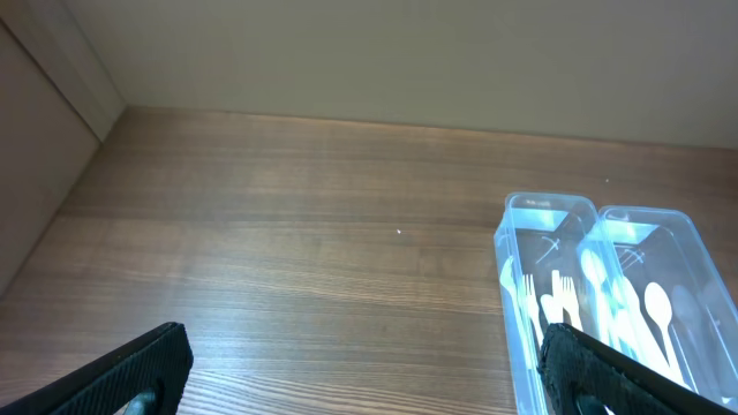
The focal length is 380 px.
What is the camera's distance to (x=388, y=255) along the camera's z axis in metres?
0.607

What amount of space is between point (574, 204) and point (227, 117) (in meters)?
0.673

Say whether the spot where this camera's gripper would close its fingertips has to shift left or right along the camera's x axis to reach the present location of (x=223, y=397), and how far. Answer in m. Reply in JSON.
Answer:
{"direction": "left", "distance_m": 0.191}

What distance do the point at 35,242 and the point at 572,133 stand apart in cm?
100.2

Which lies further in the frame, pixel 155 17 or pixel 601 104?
pixel 601 104

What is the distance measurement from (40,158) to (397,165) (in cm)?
60.6

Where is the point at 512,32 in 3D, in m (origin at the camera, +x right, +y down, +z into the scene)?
(0.227, -0.278, 0.589)

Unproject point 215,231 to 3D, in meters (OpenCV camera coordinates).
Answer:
(-0.259, 0.039, 0.629)

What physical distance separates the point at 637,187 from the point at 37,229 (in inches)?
41.75

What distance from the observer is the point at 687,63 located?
0.604 meters

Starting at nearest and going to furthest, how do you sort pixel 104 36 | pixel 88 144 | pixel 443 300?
pixel 443 300 < pixel 104 36 < pixel 88 144

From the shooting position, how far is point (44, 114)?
614 mm

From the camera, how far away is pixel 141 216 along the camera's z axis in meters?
0.645

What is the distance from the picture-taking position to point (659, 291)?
560 millimetres

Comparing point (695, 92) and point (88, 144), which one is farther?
point (88, 144)

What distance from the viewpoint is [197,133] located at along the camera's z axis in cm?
75.8

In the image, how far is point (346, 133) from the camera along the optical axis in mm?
760

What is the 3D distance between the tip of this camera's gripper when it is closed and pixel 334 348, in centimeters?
46.2

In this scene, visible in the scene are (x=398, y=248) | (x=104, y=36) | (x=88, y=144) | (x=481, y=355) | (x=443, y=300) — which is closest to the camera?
(x=481, y=355)

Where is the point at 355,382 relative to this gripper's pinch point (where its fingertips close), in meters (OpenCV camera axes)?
(-0.017, 0.200, 0.406)

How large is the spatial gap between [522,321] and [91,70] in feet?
2.843

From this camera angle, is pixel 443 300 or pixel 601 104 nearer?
pixel 443 300

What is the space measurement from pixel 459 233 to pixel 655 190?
38.8 centimetres

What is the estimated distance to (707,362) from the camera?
0.499 metres

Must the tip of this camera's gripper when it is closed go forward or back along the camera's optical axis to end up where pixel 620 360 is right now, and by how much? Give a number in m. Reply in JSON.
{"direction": "back", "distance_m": 0.024}

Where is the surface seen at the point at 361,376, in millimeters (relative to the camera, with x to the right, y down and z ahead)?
(-10, 228, 505)

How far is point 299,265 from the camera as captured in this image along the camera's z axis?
1.952 feet
